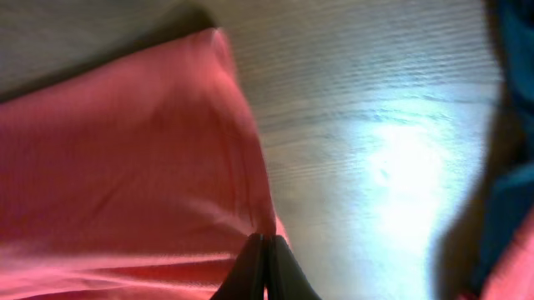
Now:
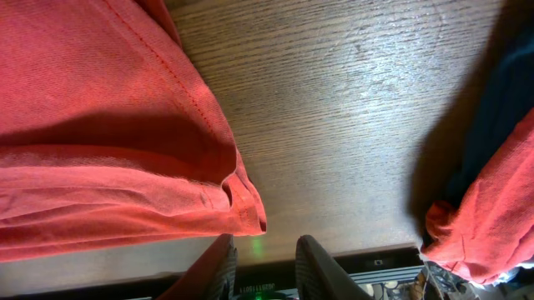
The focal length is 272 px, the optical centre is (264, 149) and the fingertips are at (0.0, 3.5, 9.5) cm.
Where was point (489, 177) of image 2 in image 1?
[504, 277]
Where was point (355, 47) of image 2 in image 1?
[381, 172]
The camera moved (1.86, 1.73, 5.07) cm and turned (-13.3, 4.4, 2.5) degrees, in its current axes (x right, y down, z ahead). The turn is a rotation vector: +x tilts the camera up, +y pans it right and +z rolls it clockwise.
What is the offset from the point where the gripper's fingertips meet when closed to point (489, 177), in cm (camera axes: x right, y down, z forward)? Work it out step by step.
Same point in image 1: (504, 277)
Lens distortion: small
With the camera's turn undone = (504, 277) rotated by (13.3, -4.4, -2.5) degrees = (458, 193)
Parallax in x = 458 - 489 = -31 px
Pixels from centre = 458 - 264 = 194 px
Depth = (focal length * move right - pixels from centre * move ahead) / parallax = (272 * 1.86 - 194 * 5.07) / (-31) = (505.92 - 983.58) / (-31) = -477.66 / (-31) = 15.4 cm
Right of the camera ≈ 12.9 cm
Down from the camera ≈ 1.6 cm
Offset = (right, down, depth) - fingertips = (12.9, 1.6, 15.4) - (0.0, 3.5, 9.5) = (12.9, -1.9, 5.9) cm
Would closing now pinch that exact spot? no
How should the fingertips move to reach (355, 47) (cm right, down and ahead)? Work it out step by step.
Same point in image 1: (381, 172)
Lens distortion: small
With the camera's turn undone = (381, 172) rotated by (13.3, -4.4, -2.5) degrees = (357, 104)
Parallax in y = 104 - 47 = 57 px
Pixels from centre = 104 - 149 = -45 px
Depth = (focal length * move down - pixels from centre * move ahead) / parallax = (272 * 1.73 - (-45) * 5.07) / 57 = (470.56 - (-228.15)) / 57 = 698.71 / 57 = 12.3 cm
Right of the camera = (x - centre x) * depth / focal length = (355 - 264) * 12.3 / 272 = 4.1 cm
Down from the camera = (y - centre y) * depth / focal length = (47 - 149) * 12.3 / 272 = -4.6 cm
Offset = (right, down, depth) - fingertips = (4.1, -4.6, 12.3) - (0.0, 3.5, 9.5) = (4.1, -8.1, 2.8) cm
Would closing now pinch that exact spot? no
